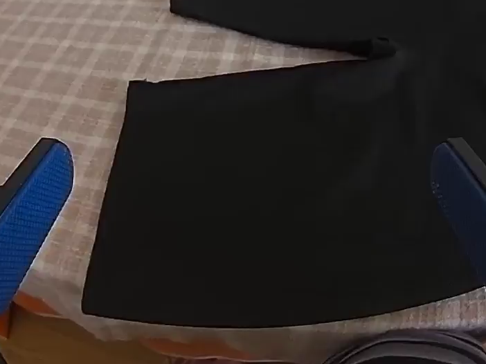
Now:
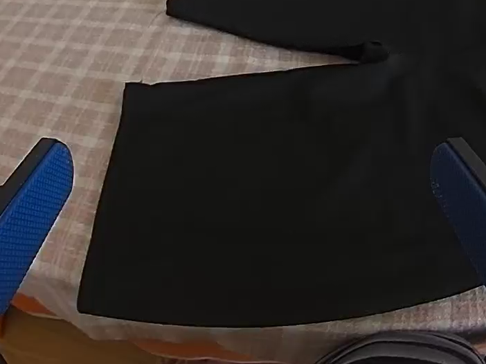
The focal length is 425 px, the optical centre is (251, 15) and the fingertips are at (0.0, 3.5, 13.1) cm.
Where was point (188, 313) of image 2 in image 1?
[192, 314]
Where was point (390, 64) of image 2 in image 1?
[398, 60]
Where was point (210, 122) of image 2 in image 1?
[219, 118]
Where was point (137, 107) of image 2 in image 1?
[141, 106]
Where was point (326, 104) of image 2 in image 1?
[332, 101]
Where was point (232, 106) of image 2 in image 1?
[237, 104]
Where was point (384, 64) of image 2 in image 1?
[391, 60]
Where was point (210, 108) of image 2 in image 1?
[215, 106]
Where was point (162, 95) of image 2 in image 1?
[166, 93]
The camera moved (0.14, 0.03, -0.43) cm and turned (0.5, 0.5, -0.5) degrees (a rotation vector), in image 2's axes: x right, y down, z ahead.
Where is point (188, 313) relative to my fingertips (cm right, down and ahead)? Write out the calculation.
Match in image 1: (192, 314)
Lens distortion: too large to triangulate
Estimated depth ≈ 20.9 cm
Right of the camera ≈ -3.8 cm
Down from the camera ≈ 18.0 cm
Offset = (right, down, depth) - fingertips = (-3.8, 18.0, 20.9) - (0.0, 3.5, 13.1) = (-3.8, 14.5, 7.8) cm
Between the fingers? no
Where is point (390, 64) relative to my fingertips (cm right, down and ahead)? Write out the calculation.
Match in image 1: (398, 60)
Lens distortion: small
Corrected for the turn = (398, 60) rotated by (-0.5, -0.5, 0.5) degrees = (394, 65)
Parallax in x = 394 - 390 = 4 px, too small to triangulate
Estimated depth ≈ 35.5 cm
Right of the camera ≈ 12.1 cm
Down from the camera ≈ 4.3 cm
Offset = (right, down, depth) - fingertips = (12.1, 4.3, 35.5) - (0.0, 3.5, 13.1) = (12.1, 0.8, 22.4) cm
Between the fingers? no
